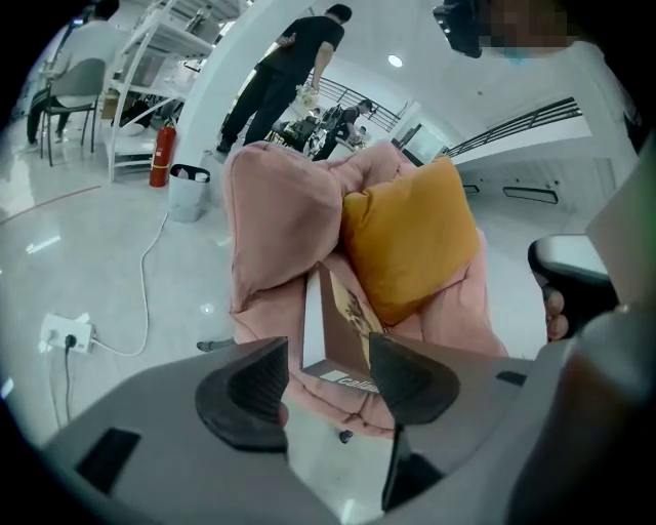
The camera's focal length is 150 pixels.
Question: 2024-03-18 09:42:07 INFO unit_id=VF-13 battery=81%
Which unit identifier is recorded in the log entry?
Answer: The recorded unit identifier is VF-13.

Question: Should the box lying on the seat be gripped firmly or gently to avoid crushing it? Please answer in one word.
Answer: Gently

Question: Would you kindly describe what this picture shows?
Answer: A gripper is positioned in front of a cushioned seat with a box lying on it, in a bright indoor workspace where several people are present in the background.

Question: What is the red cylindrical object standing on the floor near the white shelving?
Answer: A fire extinguisher

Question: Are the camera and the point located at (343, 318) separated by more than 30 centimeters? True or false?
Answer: false

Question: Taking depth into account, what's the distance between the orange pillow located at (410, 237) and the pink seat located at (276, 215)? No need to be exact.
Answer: 31 centimeters

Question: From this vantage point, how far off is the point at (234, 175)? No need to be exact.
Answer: 12 centimeters

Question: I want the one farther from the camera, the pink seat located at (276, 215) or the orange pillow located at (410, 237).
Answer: the orange pillow

